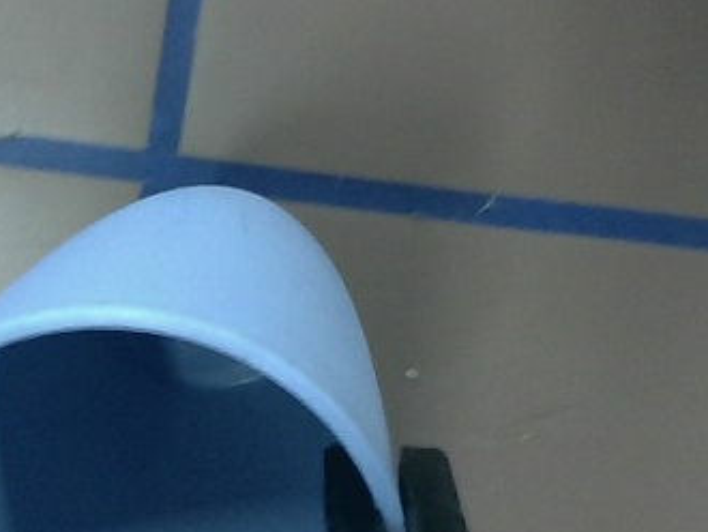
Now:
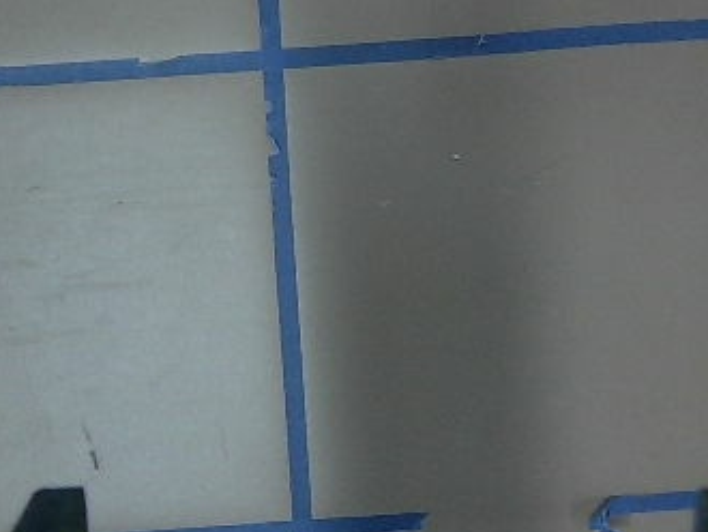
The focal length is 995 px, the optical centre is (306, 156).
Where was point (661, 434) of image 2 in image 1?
out of view
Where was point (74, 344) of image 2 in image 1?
out of view
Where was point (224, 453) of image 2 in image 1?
out of view
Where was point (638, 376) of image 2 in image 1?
out of view
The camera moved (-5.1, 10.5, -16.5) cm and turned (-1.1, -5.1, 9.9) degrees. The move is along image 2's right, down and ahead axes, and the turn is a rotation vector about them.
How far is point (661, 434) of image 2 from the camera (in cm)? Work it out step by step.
Match in image 1: out of view, so can't triangulate
Depth: about 50.5 cm
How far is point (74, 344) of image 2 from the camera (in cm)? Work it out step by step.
Match in image 1: out of view, so can't triangulate
Depth: about 49.6 cm
